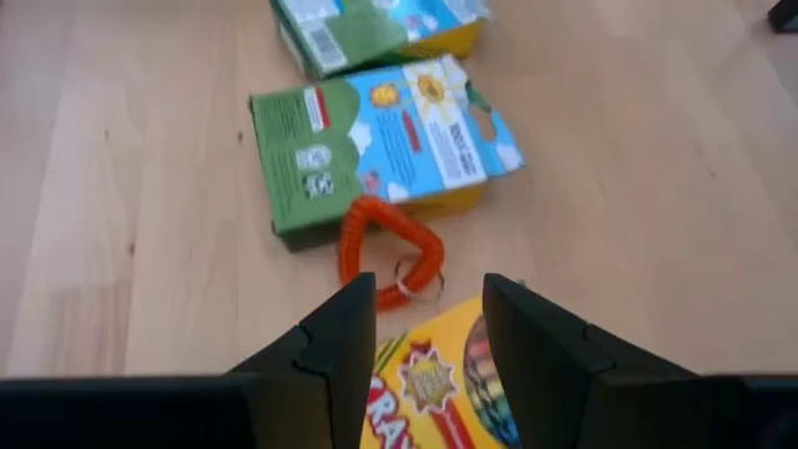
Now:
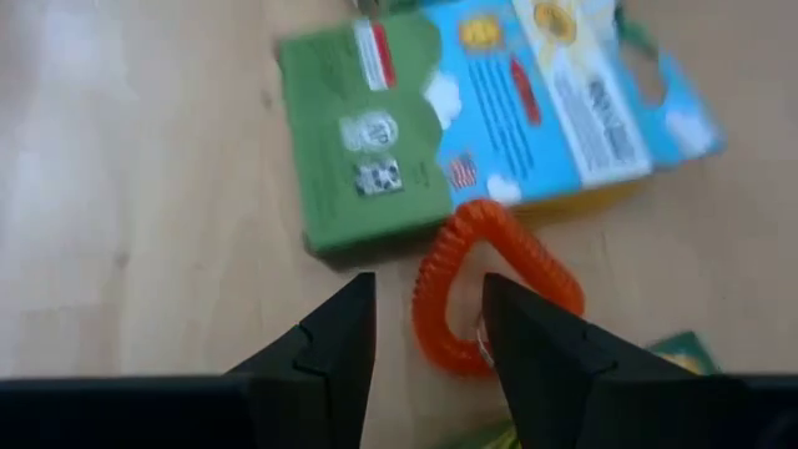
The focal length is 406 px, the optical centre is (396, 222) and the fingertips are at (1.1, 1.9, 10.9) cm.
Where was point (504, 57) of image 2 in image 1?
[398, 111]
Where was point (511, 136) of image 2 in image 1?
[402, 159]
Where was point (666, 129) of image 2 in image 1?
[496, 154]
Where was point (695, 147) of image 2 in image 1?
[513, 165]
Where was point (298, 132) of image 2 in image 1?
[265, 156]
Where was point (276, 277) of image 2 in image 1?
[248, 257]
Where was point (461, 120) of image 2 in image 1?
[371, 149]
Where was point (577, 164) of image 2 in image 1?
[442, 175]
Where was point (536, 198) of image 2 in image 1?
[417, 197]
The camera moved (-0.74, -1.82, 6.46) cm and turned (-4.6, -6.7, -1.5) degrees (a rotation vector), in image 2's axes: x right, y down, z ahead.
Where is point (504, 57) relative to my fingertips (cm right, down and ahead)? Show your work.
Match in image 1: (398, 111)
Lens distortion: small
Corrected for the turn = (398, 111) rotated by (4.6, 6.7, 1.5) degrees = (450, 75)
Shift in x = 450 - 504 = -54 px
Pixels from centre = 450 - 396 = 54 px
Depth = (focal length * move right - pixels from centre * move ahead) / shift = (406 * (-0.74) - 54 * 6.46) / (-54) = (-300.44 - 348.84) / (-54) = -649.28 / (-54) = 12.0 cm
Right of the camera = (x - centre x) * depth / focal length = (504 - 396) * 12.0 / 406 = 3.2 cm
Down from the camera = (y - centre y) * depth / focal length = (57 - 222) * 12.0 / 406 = -4.9 cm
Offset = (right, down, depth) - fingertips = (3.2, -4.9, 12.0) - (1.1, 1.9, 10.9) = (2.1, -6.8, 1.1) cm
Between the fingers? no
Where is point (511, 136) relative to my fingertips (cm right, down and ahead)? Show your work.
Match in image 1: (402, 159)
Lens distortion: small
Corrected for the turn = (402, 159) rotated by (4.6, 6.7, 1.5) degrees = (452, 125)
Shift in x = 452 - 511 = -59 px
Pixels from centre = 452 - 396 = 56 px
Depth = (focal length * move right - pixels from centre * move ahead) / shift = (406 * (-0.74) - 56 * 6.46) / (-59) = (-300.44 - 361.76) / (-59) = -662.2 / (-59) = 11.2 cm
Right of the camera = (x - centre x) * depth / focal length = (511 - 396) * 11.2 / 406 = 3.2 cm
Down from the camera = (y - centre y) * depth / focal length = (136 - 222) * 11.2 / 406 = -2.4 cm
Offset = (right, down, depth) - fingertips = (3.2, -2.4, 11.2) - (1.1, 1.9, 10.9) = (2.1, -4.3, 0.3) cm
Between the fingers? no
